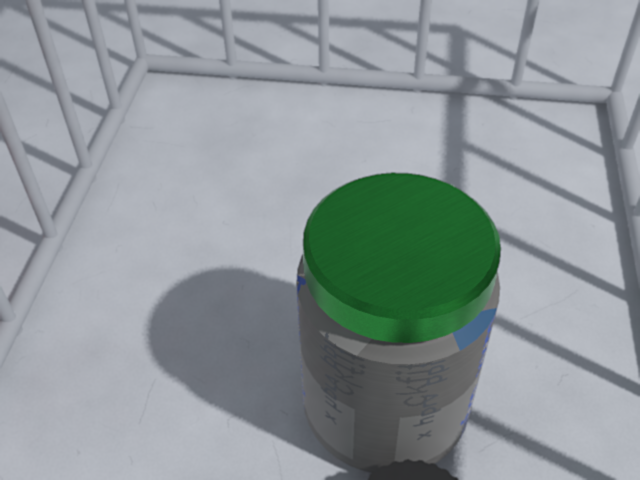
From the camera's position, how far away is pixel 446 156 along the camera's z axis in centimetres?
39.5

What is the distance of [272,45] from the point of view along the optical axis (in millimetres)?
465

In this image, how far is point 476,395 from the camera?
300 millimetres

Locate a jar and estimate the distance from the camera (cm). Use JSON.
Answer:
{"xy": [394, 316], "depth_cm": 20.8}

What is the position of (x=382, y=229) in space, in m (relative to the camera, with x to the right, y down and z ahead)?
(0.019, -0.003, 0.227)

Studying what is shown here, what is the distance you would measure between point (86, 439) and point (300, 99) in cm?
22.2

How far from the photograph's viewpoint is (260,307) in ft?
1.08

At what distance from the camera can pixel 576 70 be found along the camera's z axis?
443 millimetres

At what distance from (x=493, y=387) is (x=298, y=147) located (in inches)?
6.54

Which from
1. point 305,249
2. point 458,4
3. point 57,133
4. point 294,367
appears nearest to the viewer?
point 305,249

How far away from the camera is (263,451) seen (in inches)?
11.24

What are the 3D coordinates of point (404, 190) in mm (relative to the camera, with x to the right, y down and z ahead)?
(26, -15, 238)

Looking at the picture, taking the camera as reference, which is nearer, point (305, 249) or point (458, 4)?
point (305, 249)

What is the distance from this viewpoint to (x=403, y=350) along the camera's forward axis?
21.9cm

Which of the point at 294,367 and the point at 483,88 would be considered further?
the point at 483,88

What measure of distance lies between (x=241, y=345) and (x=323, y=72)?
18.1cm

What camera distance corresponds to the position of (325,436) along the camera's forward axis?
0.893ft

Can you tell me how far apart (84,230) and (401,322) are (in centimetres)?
20.6
